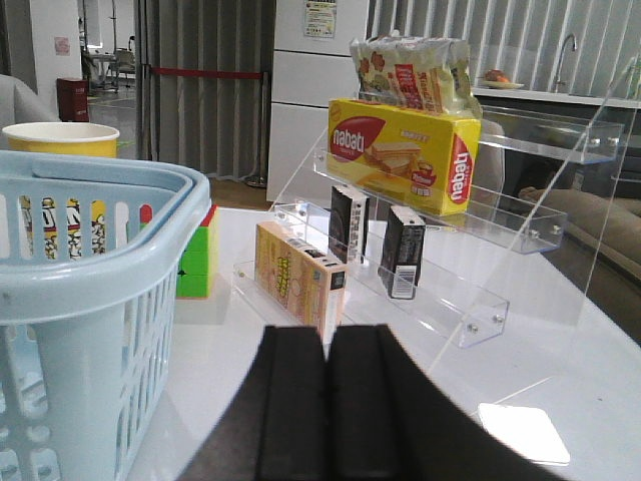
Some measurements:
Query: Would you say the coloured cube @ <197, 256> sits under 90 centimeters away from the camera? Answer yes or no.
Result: Yes.
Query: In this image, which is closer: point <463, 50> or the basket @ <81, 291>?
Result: The basket @ <81, 291>.
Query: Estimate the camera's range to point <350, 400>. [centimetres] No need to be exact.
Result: Roughly 9 centimeters.
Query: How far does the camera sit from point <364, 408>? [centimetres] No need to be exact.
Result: Roughly 9 centimeters.
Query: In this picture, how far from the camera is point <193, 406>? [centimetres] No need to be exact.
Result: Roughly 40 centimeters.
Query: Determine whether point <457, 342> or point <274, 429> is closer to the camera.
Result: Point <274, 429>.
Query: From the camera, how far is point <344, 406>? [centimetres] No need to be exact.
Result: Roughly 9 centimeters.
